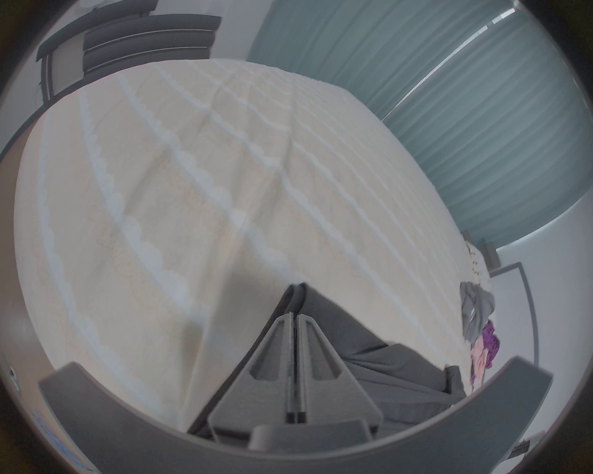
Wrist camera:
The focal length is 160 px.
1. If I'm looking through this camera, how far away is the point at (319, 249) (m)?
The point at (319, 249) sits about 0.169 m away.
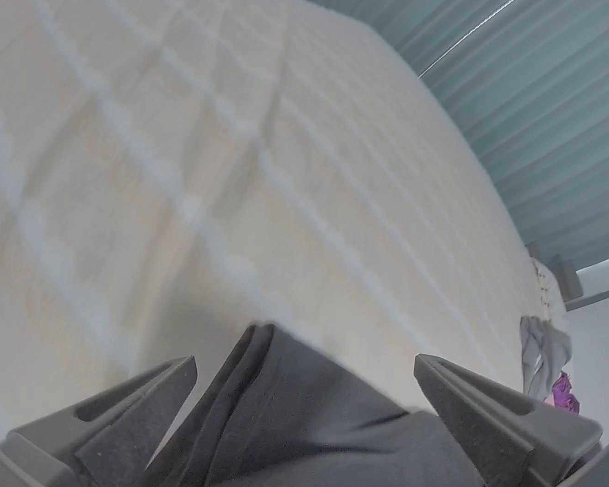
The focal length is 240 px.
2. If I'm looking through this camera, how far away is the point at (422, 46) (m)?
The point at (422, 46) sits about 0.987 m away.
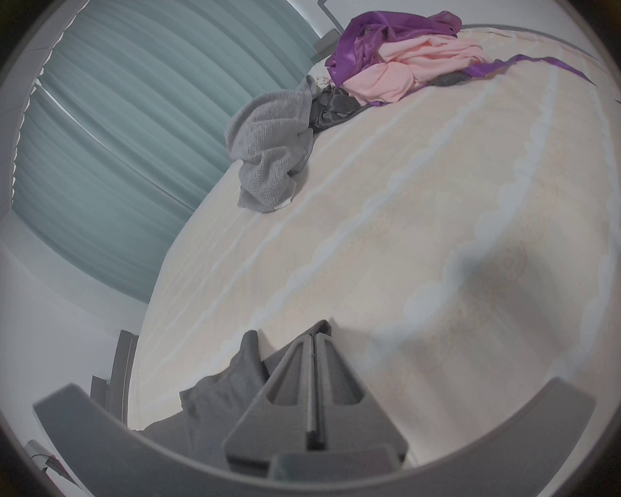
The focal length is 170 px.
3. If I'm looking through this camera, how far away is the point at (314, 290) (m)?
The point at (314, 290) sits about 0.126 m away.
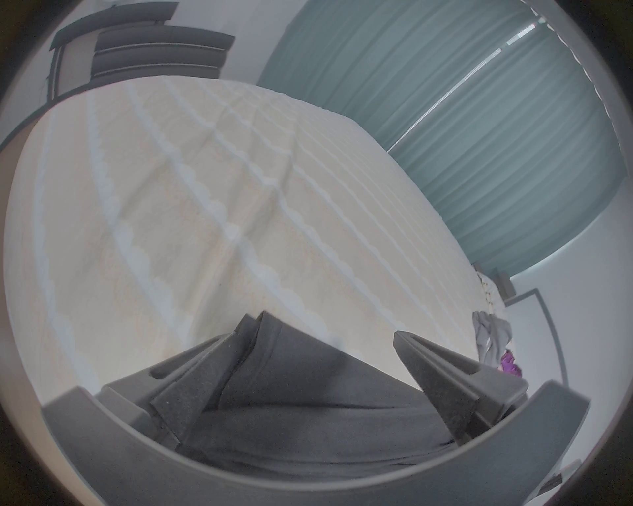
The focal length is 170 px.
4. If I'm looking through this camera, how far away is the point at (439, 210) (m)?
The point at (439, 210) sits about 1.253 m away.
